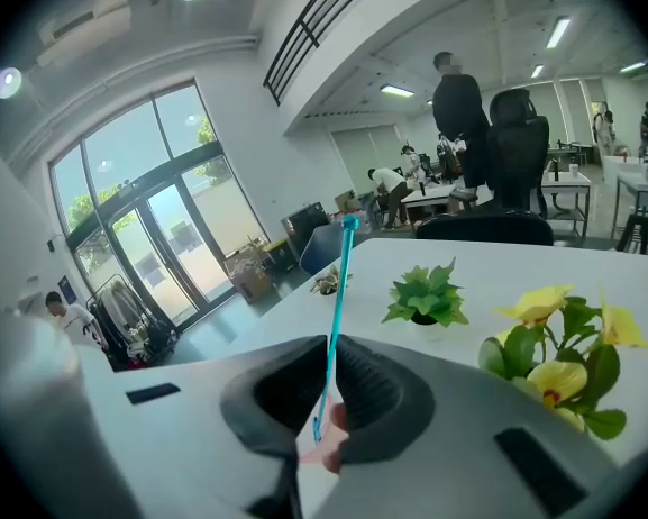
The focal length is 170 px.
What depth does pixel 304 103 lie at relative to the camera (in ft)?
6.402

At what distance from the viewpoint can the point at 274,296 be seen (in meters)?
2.302

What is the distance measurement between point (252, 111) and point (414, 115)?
4.565m

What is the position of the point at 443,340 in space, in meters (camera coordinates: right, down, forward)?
(0.161, 0.114, 0.190)

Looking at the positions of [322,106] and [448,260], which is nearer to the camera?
[448,260]

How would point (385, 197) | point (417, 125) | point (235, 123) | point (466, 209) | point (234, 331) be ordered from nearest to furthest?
point (466, 209)
point (234, 331)
point (235, 123)
point (385, 197)
point (417, 125)

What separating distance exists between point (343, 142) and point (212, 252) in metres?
3.597

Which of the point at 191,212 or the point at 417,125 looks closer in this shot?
the point at 191,212

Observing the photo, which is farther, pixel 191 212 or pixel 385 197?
pixel 385 197

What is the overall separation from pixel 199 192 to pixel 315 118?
2.738 meters

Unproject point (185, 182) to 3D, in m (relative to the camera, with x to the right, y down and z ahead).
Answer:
(-2.350, -1.270, 2.272)

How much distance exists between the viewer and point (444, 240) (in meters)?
0.387

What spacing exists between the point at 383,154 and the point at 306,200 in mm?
2862

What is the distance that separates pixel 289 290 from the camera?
7.474 feet

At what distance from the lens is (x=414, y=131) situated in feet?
13.225

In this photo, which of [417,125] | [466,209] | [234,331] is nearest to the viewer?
[466,209]

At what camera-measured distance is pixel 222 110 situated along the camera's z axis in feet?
7.019

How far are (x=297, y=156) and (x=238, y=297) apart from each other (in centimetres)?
280.5

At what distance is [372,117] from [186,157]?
4.550 metres

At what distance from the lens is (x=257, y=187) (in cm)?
271.1

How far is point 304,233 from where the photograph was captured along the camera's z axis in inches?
96.99

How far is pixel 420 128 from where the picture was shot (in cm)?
384.6

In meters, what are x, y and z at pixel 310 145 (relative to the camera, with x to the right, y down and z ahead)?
(-0.294, -2.306, 3.029)
